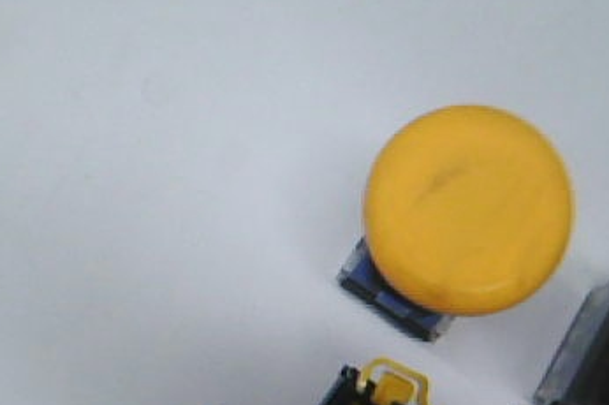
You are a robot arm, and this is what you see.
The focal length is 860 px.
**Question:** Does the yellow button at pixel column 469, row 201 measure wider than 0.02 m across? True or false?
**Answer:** True

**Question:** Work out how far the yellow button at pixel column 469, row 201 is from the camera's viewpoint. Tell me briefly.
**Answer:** The depth is 0.156 m.

